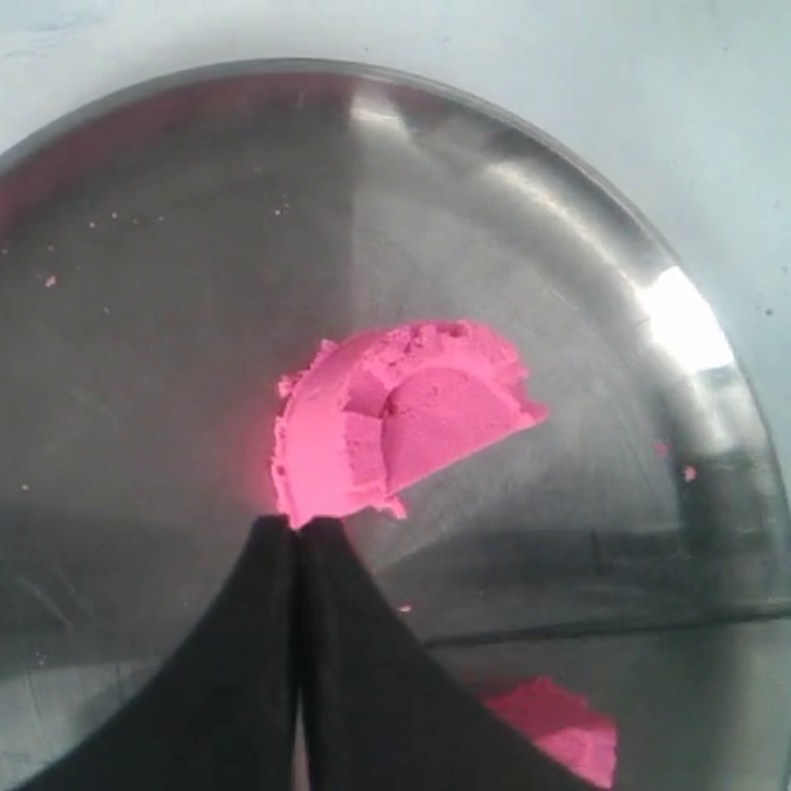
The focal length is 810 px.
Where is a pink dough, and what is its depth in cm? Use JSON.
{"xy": [393, 404], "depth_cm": 19.2}
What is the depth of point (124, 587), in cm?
18.9
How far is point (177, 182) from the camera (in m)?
0.201
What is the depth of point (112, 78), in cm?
21.2
